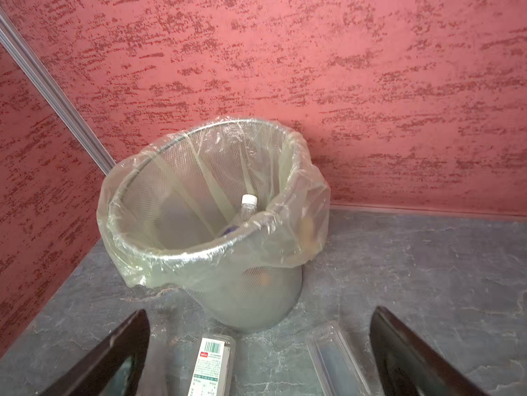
Is the bin at pixel (251, 285) less than 11 centimetres away from the gripper tips or not? Return a boolean. False
How far am I from the white-capped bottle at pixel (246, 208), measured at the fingertips? [centimetres] Digits only. 39.5
